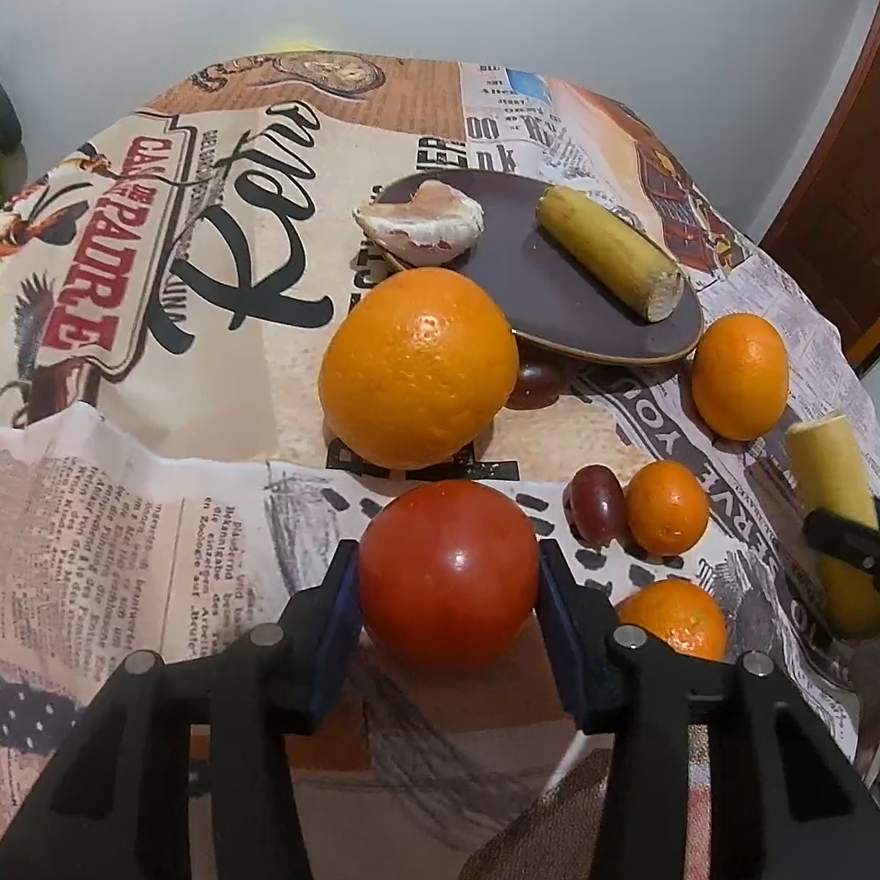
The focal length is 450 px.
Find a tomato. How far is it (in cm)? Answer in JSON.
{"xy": [449, 571], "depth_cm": 9.2}
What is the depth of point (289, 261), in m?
0.195
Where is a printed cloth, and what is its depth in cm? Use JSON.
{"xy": [109, 477], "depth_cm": 11.4}
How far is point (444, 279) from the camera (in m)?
0.127
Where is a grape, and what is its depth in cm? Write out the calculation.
Pixel: (598, 502)
Edge pixels: (585, 466), (605, 546)
Span in pixels = √((605 - 585)² + (546 - 466)²) = 82 px
Actual span ≈ 2.8 cm
Distance = focal length · actual span / span in pixels = 450 · 2.8 / 82 = 15.4 cm
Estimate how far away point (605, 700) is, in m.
0.063
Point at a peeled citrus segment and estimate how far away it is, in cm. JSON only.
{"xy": [422, 221], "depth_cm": 18.4}
